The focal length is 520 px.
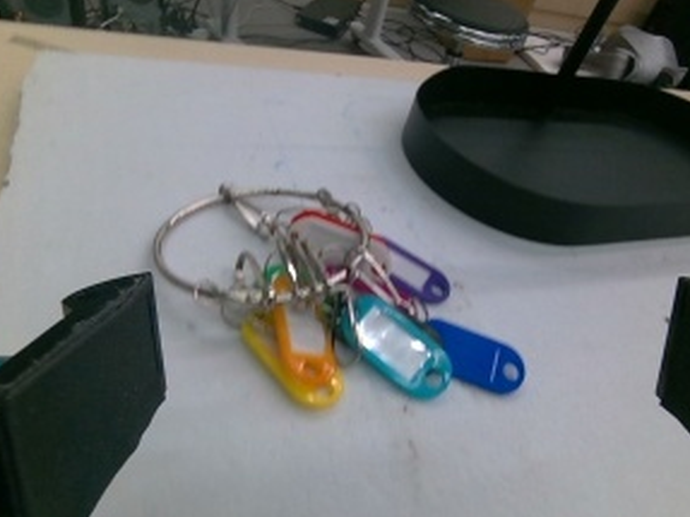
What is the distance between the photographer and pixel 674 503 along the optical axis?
0.607ft

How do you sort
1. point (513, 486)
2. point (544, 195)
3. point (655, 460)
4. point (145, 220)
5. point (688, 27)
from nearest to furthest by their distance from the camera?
point (513, 486) < point (655, 460) < point (145, 220) < point (544, 195) < point (688, 27)

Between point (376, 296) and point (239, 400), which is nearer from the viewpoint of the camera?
point (239, 400)

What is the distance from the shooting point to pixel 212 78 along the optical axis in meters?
0.342

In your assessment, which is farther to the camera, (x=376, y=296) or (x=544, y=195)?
(x=544, y=195)

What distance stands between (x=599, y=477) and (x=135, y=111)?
0.940 ft

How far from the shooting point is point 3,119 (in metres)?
0.295

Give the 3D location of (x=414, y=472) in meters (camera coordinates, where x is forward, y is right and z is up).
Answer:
(0.173, 0.023, -0.072)

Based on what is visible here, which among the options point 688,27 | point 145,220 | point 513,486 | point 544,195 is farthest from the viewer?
point 688,27

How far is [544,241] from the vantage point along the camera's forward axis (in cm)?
28.6

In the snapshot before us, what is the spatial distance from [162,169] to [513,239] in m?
0.187

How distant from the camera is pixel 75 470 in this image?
0.066m

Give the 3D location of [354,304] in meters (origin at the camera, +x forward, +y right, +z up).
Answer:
(0.201, 0.004, -0.018)

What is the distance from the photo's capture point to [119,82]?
0.313 m

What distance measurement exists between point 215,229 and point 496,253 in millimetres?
142

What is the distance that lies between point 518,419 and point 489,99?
0.889 feet

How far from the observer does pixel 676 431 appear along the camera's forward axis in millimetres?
210

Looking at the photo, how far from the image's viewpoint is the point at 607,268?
28.4cm

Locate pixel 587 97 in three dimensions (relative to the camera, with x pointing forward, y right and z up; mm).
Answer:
(424, 200, 132)

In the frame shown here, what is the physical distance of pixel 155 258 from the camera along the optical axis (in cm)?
21.4

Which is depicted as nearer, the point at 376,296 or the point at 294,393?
the point at 294,393

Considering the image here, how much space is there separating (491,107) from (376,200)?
0.169 metres

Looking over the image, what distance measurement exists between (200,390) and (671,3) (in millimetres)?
3271
